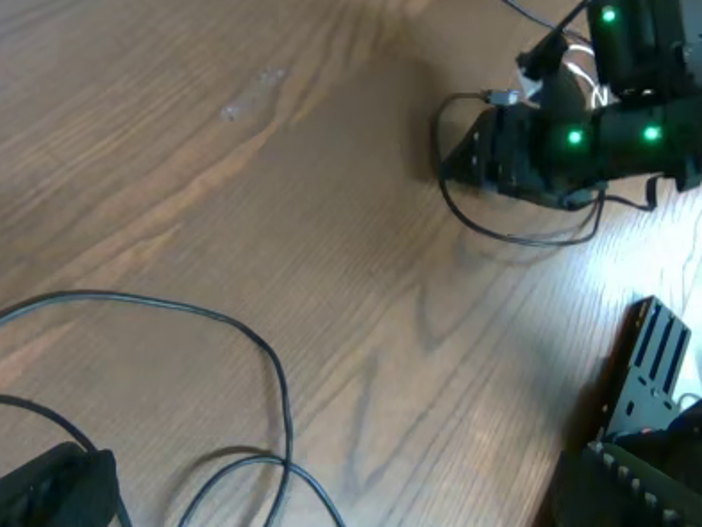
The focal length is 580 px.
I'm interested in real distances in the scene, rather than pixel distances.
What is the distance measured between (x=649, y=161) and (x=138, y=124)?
0.38 meters

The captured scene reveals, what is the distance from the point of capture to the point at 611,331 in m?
0.60

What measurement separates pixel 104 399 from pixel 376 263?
24.1cm

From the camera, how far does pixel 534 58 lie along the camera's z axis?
48.6cm

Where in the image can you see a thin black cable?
(104,295)

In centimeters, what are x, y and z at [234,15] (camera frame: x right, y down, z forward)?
(-10.8, -23.0, 53.8)

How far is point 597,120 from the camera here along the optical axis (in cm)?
42.4

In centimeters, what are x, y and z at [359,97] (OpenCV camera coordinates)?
(0.8, -16.1, 56.6)

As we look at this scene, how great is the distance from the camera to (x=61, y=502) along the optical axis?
0.270 feet

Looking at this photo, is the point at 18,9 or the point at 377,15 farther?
the point at 377,15

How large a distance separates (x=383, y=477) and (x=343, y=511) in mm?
40

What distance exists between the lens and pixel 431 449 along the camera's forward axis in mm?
461

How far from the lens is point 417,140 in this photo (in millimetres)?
578

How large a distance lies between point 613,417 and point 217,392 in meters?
0.35

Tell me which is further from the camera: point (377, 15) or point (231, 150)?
point (377, 15)

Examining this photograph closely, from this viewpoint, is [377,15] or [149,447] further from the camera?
[377,15]

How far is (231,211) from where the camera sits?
462 mm

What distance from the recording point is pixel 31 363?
362 millimetres
